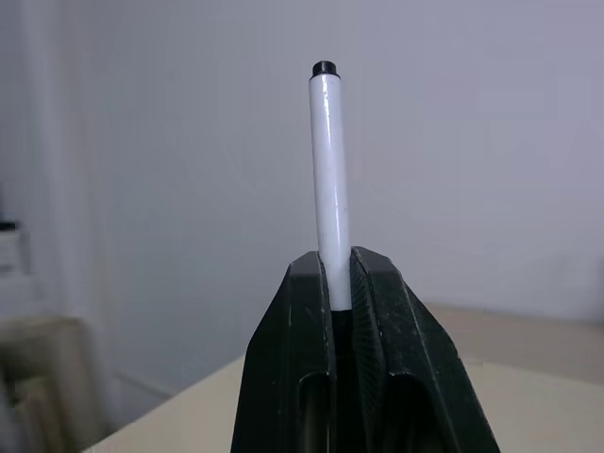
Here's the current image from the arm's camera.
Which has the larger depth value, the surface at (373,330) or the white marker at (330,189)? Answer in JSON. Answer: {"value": "white marker at (330,189)"}
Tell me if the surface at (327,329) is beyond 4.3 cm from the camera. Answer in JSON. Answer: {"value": true}
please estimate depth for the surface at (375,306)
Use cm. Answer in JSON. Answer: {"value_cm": 6.8}
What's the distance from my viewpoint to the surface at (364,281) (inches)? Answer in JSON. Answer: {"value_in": 3.0}
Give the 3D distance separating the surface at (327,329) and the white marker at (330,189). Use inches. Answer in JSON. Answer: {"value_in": 1.6}
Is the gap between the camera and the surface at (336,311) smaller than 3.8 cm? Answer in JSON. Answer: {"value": false}
